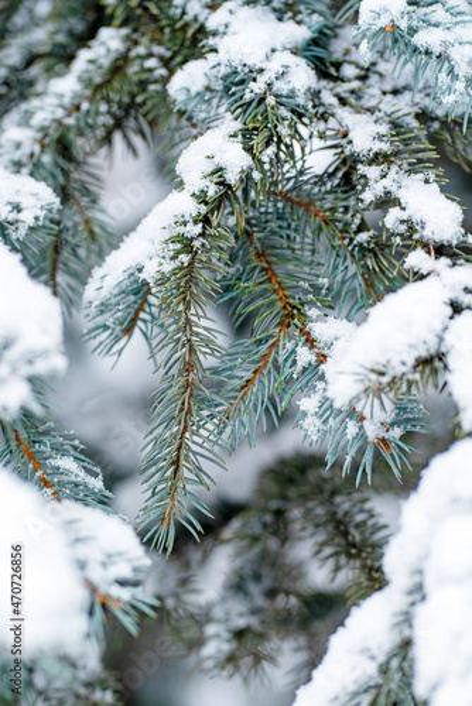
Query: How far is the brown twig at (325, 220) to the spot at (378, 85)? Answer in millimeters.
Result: 65
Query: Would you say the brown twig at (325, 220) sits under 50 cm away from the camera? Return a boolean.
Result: True
